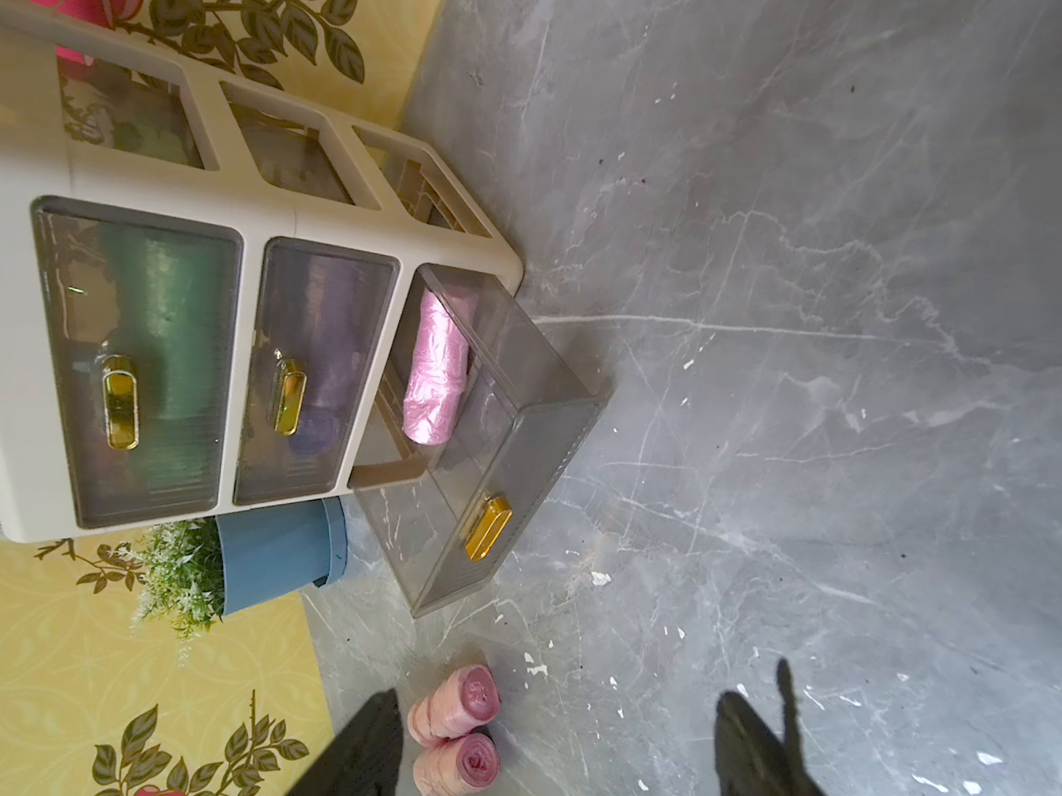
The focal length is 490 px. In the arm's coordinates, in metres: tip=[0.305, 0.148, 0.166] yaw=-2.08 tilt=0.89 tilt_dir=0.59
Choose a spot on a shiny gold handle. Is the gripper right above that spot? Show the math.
Shiny gold handle: at (497, 514)
Going straight down, the gripper lands at: (839, 545)
Error right in the picture ≈ -0.154 m
Error up in the picture ≈ -0.007 m (as if seen from straight overhead; perspective puts the point's pixel above the landing spot)
Picture right, in the arm's axes = (cos(yaw), sin(yaw)) = (cos(-2.08), sin(-2.08)) = (-0.487, -0.873)
Picture up, in the arm's axes = (-sin(yaw), cos(yaw)) = (0.873, -0.487)
Move = error right * picture right + error up * picture up = -0.154 * (-0.487, -0.873) + (-0.007) * (0.873, -0.487) = (0.069, 0.138) m
New position = tip + move = (0.305, 0.148) + (0.069, 0.138) = (0.374, 0.286) m
Length of the move = sqrt(0.069^2 + 0.138^2) = 0.154 m
Lined up (within 0.02 m)? 0.154 >= 0.02, so no
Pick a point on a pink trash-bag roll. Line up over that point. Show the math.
Pink trash-bag roll: at (439, 350)
Going straight down, the gripper lands at: (839, 545)
Error right in the picture ≈ -0.233 m
Error up in the picture ≈ 0.083 m
Picture right, in the arm's axes = (cos(yaw), sin(yaw)) = (cos(-2.08), sin(-2.08)) = (-0.487, -0.873)
Picture up, in the arm's axes = (-sin(yaw), cos(yaw)) = (0.873, -0.487)
Move = error right * picture right + error up * picture up = -0.233 * (-0.487, -0.873) + 0.083 * (0.873, -0.487) = (0.186, 0.163) m
New position = tip + move = (0.305, 0.148) + (0.186, 0.163) = (0.491, 0.311) m
Length of the move = sqrt(0.186^2 + 0.163^2) = 0.247 m
Lined up already (within 0.02 m)? 0.247 >= 0.02, so no
